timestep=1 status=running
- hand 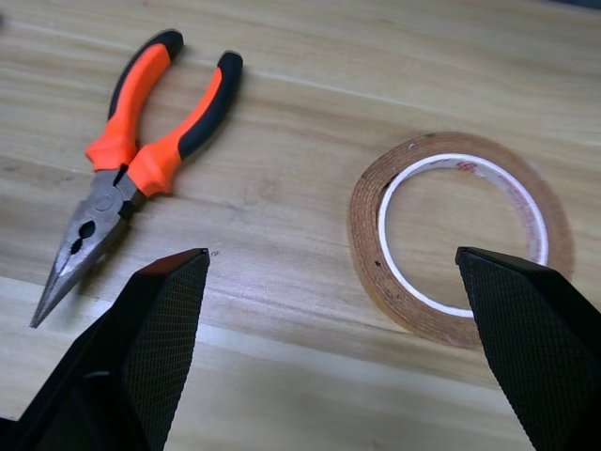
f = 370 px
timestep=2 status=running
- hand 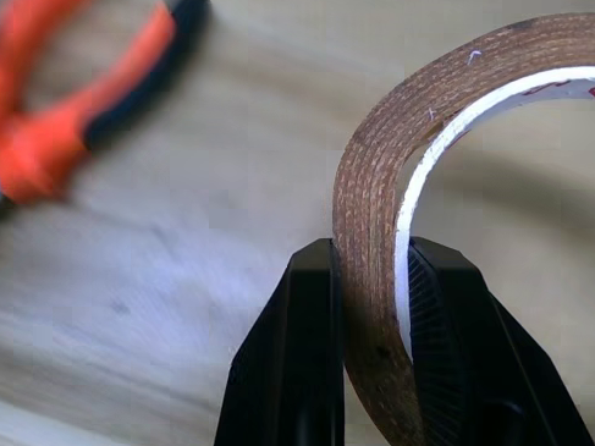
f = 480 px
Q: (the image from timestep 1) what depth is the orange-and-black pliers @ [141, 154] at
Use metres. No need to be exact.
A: 0.18 m or so.
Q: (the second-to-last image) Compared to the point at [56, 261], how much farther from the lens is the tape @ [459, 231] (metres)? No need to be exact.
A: Looks like 0.03 m.
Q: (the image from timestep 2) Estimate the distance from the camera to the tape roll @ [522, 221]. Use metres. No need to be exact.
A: About 0.15 m.
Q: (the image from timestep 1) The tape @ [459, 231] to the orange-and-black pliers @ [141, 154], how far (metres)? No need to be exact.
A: Close to 0.16 m.
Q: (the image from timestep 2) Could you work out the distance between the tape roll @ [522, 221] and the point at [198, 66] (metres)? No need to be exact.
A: I get 0.12 m.
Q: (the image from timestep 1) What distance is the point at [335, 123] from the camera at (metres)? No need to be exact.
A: The point at [335, 123] sits about 0.21 m away.
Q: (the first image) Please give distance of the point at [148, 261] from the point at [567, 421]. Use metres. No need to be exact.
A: Straight line: 0.17 m.
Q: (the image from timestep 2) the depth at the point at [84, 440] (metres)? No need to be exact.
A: Its depth is about 0.13 m.
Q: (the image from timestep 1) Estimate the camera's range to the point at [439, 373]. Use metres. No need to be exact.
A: It's about 0.17 m away.
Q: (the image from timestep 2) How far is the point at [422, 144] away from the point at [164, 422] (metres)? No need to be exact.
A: approx 0.10 m
